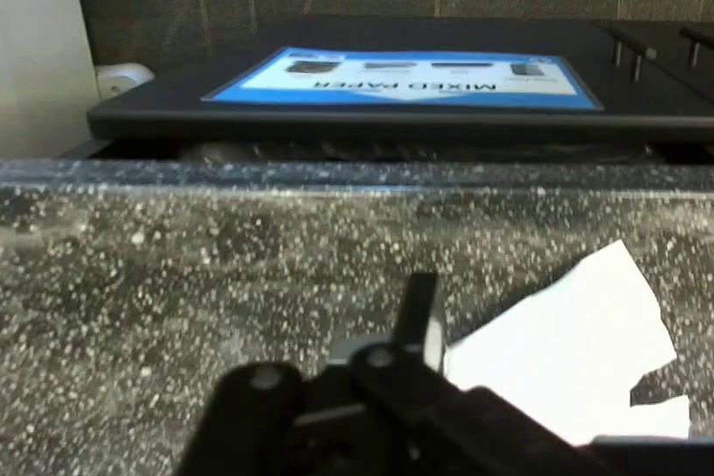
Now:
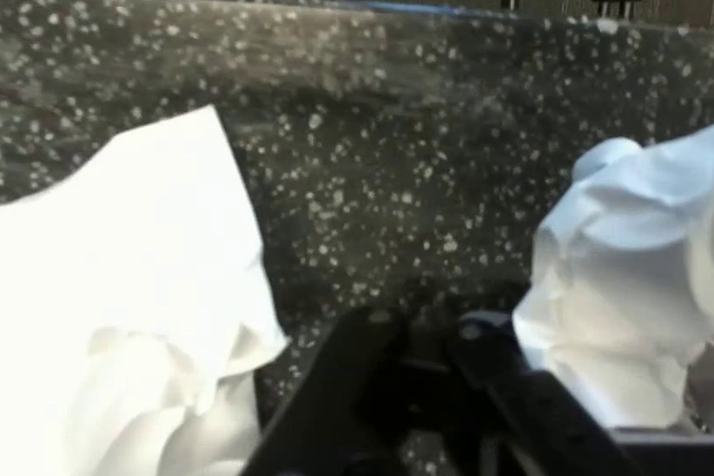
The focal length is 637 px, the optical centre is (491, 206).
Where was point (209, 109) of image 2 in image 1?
[620, 241]
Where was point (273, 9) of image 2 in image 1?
[657, 197]
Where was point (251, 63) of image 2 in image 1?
[643, 221]
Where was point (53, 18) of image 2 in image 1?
[551, 207]
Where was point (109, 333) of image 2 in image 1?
[604, 358]
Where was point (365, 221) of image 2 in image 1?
[687, 290]
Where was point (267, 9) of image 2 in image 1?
[655, 196]
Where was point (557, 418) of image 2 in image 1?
on the gripper
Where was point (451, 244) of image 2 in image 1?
out of view
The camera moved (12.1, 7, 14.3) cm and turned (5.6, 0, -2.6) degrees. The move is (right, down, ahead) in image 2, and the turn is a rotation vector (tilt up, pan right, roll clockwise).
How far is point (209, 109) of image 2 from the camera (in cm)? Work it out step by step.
Same point in image 1: (620, 241)
Lens distortion: small
Without the rotation = (620, 241) rotated by (-5.6, 0, 2.6) degrees = (618, 310)
Shift in x = 618 - 209 = 409 px
Pixels from centre = 618 - 491 = 127 px
Depth = (focal length · move right - pixels from centre · move ahead) / shift = (637 · 12.1 - 127 · 14.3) / 409 = (7707.7 - 1816.1) / 409 = 5891.6 / 409 = 14.4 cm
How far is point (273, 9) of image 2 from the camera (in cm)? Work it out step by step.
Same point in image 1: (657, 197)
Lens distortion: small
Without the rotation = (657, 197) rotated by (-5.6, 0, 2.6) degrees = (656, 267)
Shift in x = 656 - 273 = 383 px
Pixels from centre = 656 - 491 = 165 px
Depth = (focal length · move right - pixels from centre · move ahead) / shift = (637 · 12.1 - 165 · 14.3) / 383 = (7707.7 - 2359.5) / 383 = 5348.2 / 383 = 14.0 cm
